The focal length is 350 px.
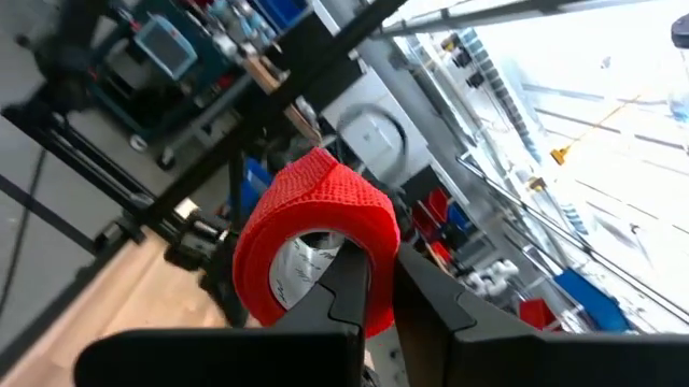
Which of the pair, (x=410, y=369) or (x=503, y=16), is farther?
(x=503, y=16)

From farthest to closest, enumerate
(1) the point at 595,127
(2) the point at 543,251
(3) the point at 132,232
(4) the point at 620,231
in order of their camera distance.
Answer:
(2) the point at 543,251
(4) the point at 620,231
(1) the point at 595,127
(3) the point at 132,232

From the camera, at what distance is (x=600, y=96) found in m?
3.10

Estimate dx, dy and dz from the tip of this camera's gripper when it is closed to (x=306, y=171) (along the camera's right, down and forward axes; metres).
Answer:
(-0.024, -0.027, 0.009)

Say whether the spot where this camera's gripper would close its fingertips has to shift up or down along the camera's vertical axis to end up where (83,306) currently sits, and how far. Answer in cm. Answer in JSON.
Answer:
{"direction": "down", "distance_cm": 13.1}

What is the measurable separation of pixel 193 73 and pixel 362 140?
308.5 centimetres

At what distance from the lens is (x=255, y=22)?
2227 millimetres

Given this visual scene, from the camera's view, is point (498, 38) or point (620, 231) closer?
point (498, 38)

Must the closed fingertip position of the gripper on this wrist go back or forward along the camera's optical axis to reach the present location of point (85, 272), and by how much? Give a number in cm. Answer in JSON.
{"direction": "forward", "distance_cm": 38.8}

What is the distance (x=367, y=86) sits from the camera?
15.743 feet

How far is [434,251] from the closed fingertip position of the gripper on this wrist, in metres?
4.41

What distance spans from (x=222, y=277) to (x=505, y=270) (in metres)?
3.54

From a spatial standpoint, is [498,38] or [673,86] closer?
[673,86]

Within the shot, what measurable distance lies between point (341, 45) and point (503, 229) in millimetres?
5395

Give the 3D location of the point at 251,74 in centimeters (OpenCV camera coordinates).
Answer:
(-62.3, -79.6, 227.2)

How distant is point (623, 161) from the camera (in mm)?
3429

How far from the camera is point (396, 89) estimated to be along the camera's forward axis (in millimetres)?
4920

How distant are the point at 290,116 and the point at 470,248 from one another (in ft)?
11.82

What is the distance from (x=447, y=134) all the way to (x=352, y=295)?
213.34 inches

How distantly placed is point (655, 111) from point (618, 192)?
1480 millimetres

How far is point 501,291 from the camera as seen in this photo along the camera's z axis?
3.41 meters

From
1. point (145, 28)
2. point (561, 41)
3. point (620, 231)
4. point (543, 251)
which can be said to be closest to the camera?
point (145, 28)

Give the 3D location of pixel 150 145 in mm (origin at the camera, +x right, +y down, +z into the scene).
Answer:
(-1382, -355, 2434)

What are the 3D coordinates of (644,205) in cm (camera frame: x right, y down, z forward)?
(314.4, 10.4, 363.0)

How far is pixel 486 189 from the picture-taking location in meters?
5.37

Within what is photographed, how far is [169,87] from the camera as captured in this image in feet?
7.76

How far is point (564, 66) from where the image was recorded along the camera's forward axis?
3211mm
